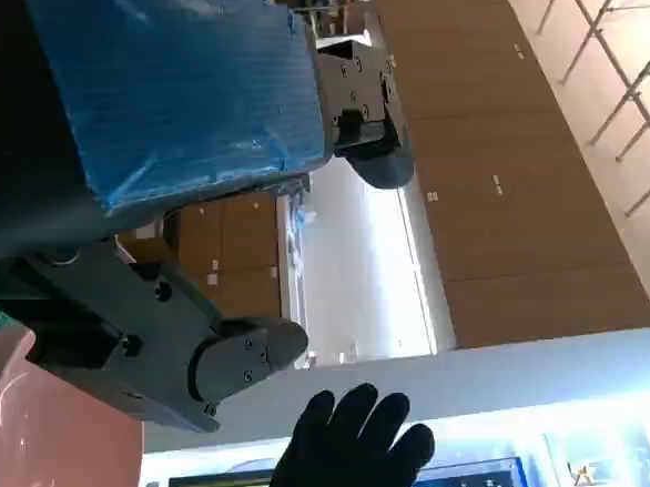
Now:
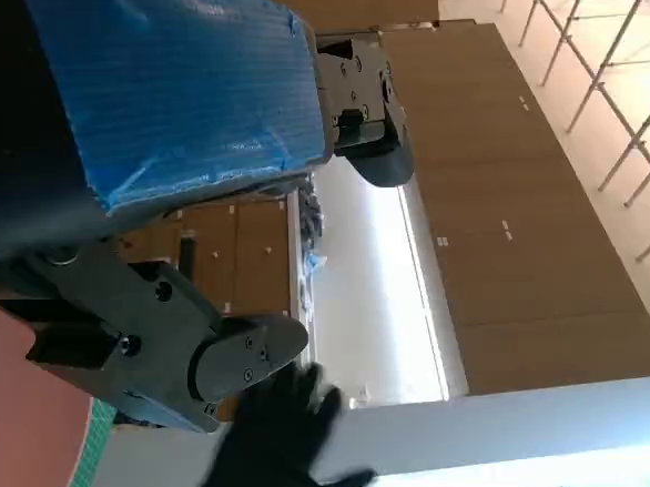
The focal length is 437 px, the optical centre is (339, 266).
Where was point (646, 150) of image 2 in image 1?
[640, 101]
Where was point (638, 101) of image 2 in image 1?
[636, 49]
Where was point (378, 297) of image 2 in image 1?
[368, 253]
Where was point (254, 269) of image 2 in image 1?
[241, 225]
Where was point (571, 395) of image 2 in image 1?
[558, 348]
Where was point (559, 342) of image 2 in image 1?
[546, 296]
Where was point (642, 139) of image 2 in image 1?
[638, 90]
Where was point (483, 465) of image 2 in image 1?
[470, 415]
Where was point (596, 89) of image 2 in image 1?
[593, 36]
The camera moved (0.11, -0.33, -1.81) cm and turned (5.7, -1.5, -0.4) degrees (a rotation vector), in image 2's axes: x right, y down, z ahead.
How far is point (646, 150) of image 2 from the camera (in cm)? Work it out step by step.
Match in image 1: (640, 101)
Lens distortion: small
Without the rotation = (640, 101) rotated by (-5.7, 1.5, 0.4) degrees = (648, 149)
Shift in x = 648 - 646 = 2 px, too small to triangulate
Depth by eye ~ 262.3 cm
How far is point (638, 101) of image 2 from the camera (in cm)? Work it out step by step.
Match in image 1: (636, 49)
Lens distortion: small
Without the rotation = (636, 49) rotated by (-5.7, 1.5, 0.4) degrees = (641, 100)
Shift in x = 641 - 638 = 3 px, too small to triangulate
Depth by eye ~ 285.4 cm
